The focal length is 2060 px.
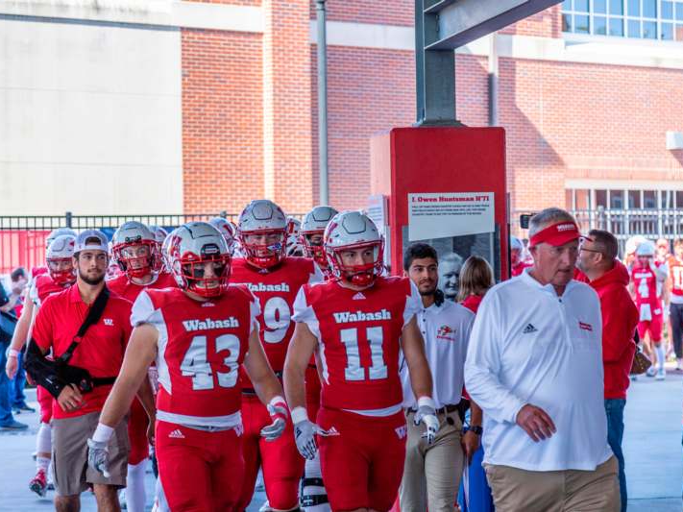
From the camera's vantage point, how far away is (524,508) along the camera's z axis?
963cm

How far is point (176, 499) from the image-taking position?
33.9 feet

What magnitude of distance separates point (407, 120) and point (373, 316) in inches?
1369

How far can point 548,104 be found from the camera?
4815 centimetres

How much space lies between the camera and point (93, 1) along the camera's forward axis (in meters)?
40.3

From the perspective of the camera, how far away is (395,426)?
11.3m

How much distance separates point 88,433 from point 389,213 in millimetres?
3691

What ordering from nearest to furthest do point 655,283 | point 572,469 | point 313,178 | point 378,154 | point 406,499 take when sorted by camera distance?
1. point 572,469
2. point 406,499
3. point 378,154
4. point 655,283
5. point 313,178

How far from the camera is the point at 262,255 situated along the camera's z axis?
13.9 meters

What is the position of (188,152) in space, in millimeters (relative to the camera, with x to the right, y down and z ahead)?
(-3116, -2116, 42058)

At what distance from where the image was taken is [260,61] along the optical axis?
43234mm

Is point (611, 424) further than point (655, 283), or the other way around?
point (655, 283)

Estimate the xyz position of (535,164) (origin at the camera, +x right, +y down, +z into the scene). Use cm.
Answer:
(451, -212, 4781)

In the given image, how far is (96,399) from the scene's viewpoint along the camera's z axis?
13.2 m

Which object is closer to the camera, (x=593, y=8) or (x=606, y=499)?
(x=606, y=499)

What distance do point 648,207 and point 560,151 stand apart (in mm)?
3179

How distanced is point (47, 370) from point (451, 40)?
16.3 feet

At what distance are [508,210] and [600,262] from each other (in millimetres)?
2913

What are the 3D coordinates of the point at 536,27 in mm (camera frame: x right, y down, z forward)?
(4516, -5295, 47683)

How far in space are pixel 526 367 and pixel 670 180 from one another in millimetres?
41487

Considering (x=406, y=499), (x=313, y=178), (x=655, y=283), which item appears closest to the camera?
(x=406, y=499)

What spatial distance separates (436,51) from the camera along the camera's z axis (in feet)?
55.6
